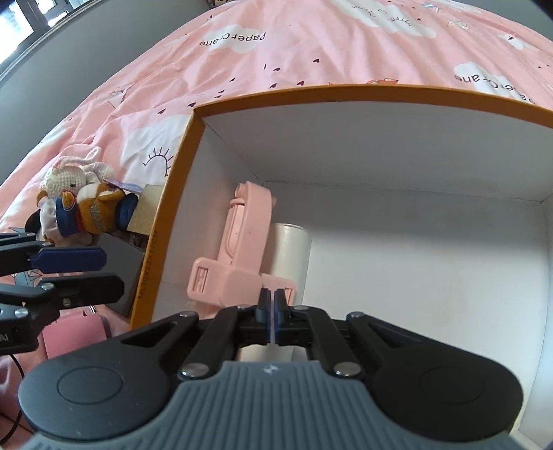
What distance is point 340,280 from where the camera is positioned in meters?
0.194

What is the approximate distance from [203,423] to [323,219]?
0.193 m

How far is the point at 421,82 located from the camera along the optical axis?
0.259 meters

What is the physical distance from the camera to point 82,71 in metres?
0.913

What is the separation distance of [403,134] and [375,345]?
0.127 metres

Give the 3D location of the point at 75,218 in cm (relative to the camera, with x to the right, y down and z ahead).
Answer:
(-21.5, -1.6, 22.1)

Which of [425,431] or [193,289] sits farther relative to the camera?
[193,289]

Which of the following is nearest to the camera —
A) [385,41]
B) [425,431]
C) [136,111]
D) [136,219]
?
[425,431]

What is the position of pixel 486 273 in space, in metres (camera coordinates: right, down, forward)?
(0.170, 0.032, 0.153)

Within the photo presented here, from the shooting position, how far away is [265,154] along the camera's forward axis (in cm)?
19.9

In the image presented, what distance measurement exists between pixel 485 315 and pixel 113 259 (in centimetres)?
34.7

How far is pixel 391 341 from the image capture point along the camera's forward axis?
0.238 feet

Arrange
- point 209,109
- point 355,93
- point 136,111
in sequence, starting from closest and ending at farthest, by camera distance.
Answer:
point 355,93 → point 209,109 → point 136,111

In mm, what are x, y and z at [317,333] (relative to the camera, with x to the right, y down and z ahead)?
(14, 33, 79)

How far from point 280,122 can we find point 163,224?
96mm

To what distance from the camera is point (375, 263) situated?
189mm

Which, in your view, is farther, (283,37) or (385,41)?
(283,37)

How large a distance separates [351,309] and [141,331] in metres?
0.153

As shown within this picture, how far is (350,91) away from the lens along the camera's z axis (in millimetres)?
117

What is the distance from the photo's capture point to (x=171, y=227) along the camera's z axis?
148mm

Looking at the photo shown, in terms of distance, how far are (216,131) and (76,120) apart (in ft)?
1.618

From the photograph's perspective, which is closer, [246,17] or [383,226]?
[383,226]

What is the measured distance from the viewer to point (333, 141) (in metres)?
0.164
